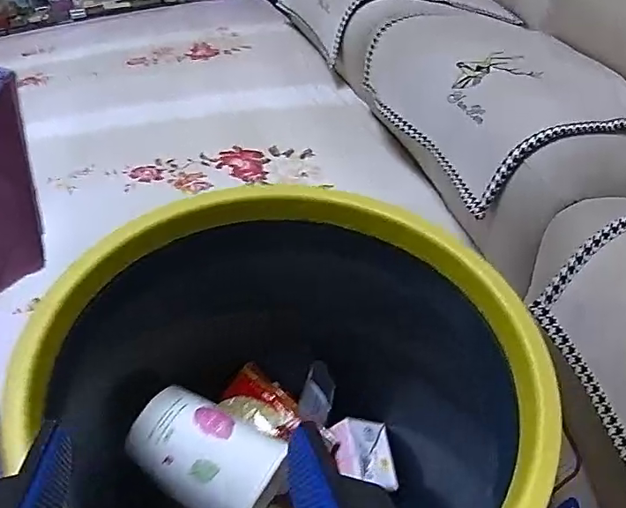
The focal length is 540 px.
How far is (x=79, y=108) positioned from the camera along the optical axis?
1368mm

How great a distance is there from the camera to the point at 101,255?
0.245m

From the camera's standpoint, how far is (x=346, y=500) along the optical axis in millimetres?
91

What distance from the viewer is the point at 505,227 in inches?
33.13

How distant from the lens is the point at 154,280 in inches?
10.80

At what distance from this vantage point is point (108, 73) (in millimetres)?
1552

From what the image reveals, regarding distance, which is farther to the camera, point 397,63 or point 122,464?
point 397,63

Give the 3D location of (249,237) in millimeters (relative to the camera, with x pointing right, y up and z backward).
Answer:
(-34, 9, -293)

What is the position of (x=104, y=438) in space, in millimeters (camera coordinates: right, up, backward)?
(-109, -99, -262)

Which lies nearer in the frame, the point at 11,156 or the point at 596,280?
the point at 11,156

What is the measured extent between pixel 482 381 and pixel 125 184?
0.989 metres

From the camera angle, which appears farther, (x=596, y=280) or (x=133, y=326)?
(x=596, y=280)

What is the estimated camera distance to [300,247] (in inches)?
11.80

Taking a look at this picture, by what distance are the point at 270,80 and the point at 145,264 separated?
1341mm

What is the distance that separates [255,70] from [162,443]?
4.709 feet

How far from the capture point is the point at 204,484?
10.27 inches

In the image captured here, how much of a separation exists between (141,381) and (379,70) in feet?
3.507
